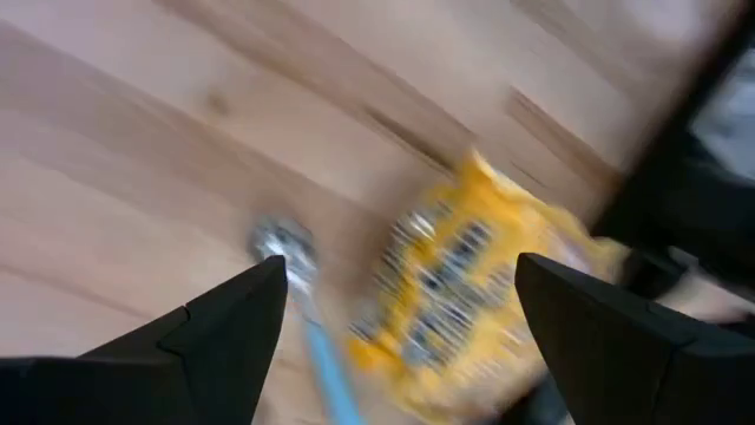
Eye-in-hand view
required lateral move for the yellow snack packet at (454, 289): Right
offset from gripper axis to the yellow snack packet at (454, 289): 2.3 cm to the right / 3.5 cm down
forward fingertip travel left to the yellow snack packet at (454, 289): 4.7 cm
